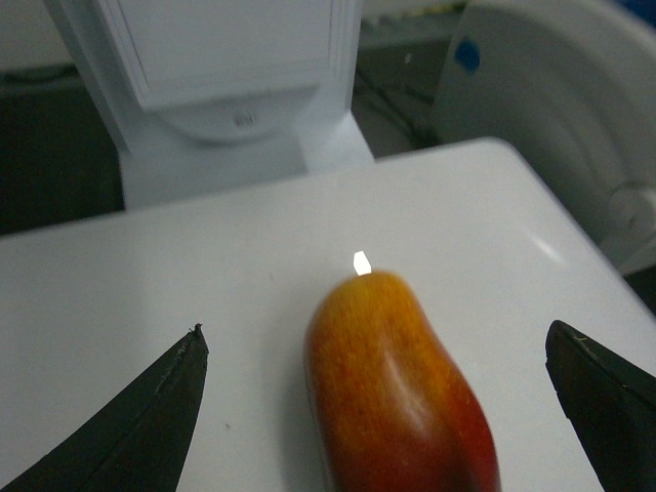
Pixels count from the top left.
1. From the tips of the fingers, how far forward along the approach axis is the mango, in mm? No need to be exact.
17
2. Figure out if the end effector must move up or down in its own image frame to point at the mango.
down
3. L/R offset to the mango from the tips, in mm? No need to be exact. Use signs: + is right.
12
